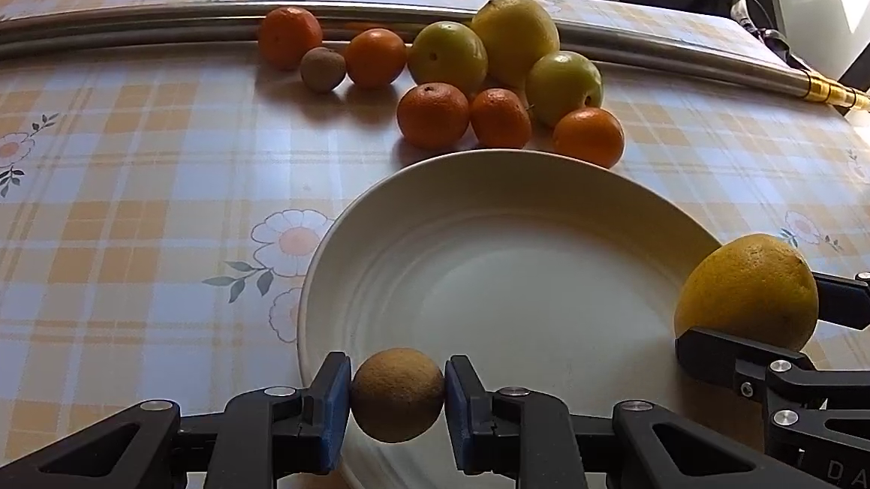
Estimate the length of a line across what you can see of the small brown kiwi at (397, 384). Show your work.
Real size ≈ 2.4 cm
Edges: (397, 348), (397, 442)
Apparent size = 442 − 348 = 94 px
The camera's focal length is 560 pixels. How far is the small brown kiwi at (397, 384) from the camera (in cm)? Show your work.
Distance = focal length × real size / apparent size = 560 × 2.4 / 94 = 14.3 cm
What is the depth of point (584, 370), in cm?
20.0
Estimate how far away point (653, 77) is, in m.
0.40
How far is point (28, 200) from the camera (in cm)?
22.8
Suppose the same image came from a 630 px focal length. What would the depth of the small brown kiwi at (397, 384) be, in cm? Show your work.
Distance = focal length × real size / apparent size = 630 × 2.4 / 94 = 16.1 cm
